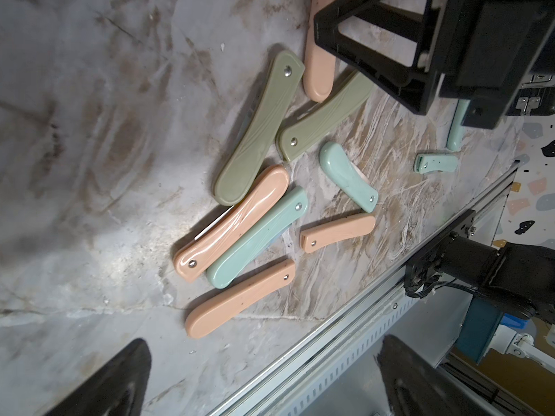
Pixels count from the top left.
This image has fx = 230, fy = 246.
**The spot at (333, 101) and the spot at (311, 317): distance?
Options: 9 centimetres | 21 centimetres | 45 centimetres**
21 centimetres

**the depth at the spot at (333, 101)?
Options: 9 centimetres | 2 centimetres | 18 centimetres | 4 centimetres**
18 centimetres

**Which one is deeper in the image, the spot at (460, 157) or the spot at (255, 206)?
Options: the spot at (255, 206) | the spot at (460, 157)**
the spot at (460, 157)

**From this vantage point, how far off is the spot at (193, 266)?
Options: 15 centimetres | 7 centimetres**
15 centimetres

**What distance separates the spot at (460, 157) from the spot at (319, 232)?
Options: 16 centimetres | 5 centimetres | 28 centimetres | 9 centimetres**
28 centimetres

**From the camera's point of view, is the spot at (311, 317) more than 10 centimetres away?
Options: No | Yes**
Yes

